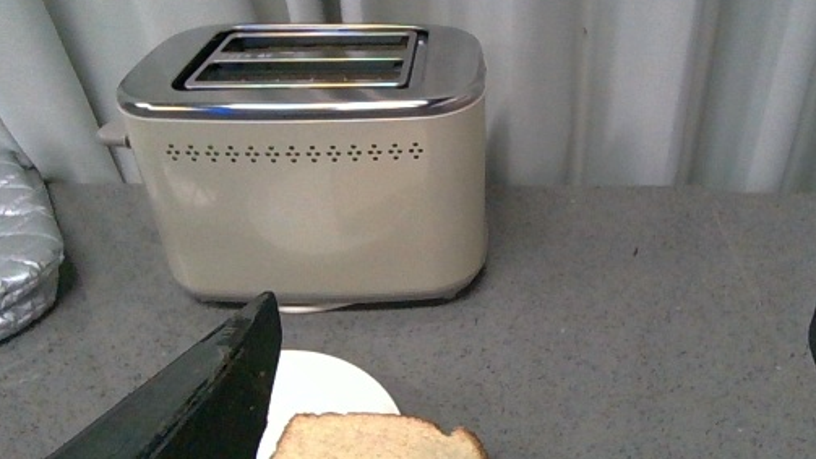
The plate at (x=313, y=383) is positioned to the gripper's left.
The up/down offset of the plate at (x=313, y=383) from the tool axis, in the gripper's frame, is 10.8 in down.
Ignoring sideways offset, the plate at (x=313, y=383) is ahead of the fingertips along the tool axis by 8.9 in.
